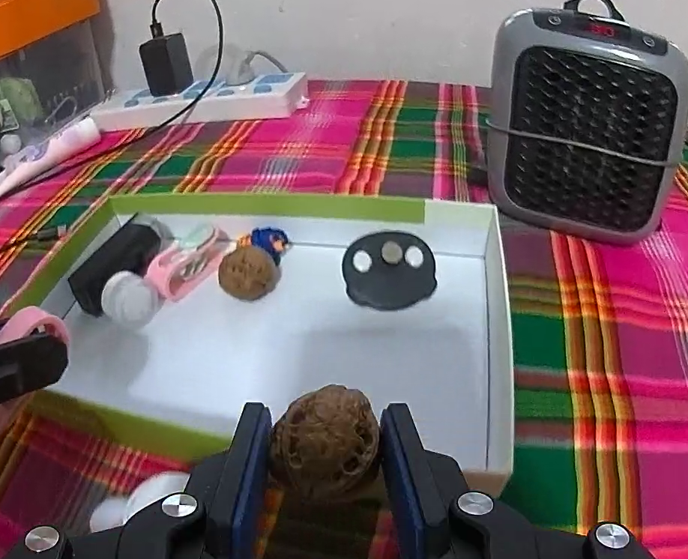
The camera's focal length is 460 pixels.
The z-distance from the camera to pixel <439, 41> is 50.7 centimetres.
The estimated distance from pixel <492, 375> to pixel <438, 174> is 18.0 centimetres.
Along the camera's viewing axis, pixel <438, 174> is 32.5 centimetres out.
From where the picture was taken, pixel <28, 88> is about 45.7 centimetres away.
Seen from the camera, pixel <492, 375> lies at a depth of 18.8 centimetres.
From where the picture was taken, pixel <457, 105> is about 43.5 centimetres away.
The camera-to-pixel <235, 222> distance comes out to 26.4 centimetres.
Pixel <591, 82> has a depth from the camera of 19.7 centimetres.
